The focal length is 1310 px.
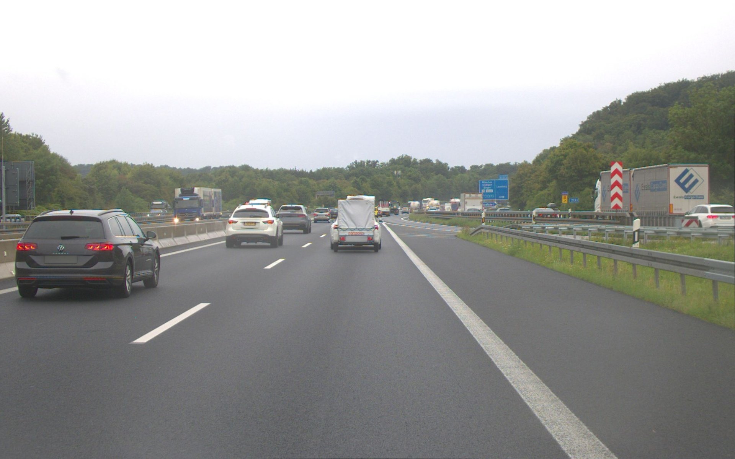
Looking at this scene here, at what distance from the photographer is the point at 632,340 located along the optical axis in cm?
1532

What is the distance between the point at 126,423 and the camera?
9.27 m

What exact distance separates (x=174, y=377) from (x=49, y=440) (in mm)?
3272

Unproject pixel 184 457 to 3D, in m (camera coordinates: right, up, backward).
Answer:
(-1.10, -1.41, -8.01)

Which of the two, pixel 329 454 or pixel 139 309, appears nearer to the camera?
pixel 329 454

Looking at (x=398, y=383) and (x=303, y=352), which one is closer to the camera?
(x=398, y=383)

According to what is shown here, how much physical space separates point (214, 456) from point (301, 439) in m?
0.82

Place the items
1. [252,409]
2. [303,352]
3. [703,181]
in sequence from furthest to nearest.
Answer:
[703,181]
[303,352]
[252,409]

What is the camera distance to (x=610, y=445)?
8.50 metres

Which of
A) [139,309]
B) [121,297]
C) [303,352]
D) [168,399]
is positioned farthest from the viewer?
[121,297]

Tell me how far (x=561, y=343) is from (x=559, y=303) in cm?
599

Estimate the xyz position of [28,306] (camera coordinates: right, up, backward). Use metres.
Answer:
(-5.04, -1.21, -19.67)

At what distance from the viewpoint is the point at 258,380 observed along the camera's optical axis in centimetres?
1156

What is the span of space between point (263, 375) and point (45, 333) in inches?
187

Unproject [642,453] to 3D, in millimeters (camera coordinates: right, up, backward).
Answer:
(1740, -1422, -8211)

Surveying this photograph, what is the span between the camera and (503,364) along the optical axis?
1276 centimetres

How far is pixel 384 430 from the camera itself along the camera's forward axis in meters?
9.14

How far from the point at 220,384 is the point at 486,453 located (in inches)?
143

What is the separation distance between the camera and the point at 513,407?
1002cm

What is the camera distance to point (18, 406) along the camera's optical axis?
393 inches

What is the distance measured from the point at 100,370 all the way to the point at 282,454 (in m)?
4.50

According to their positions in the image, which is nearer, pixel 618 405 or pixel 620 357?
pixel 618 405

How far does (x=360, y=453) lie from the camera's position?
816 centimetres
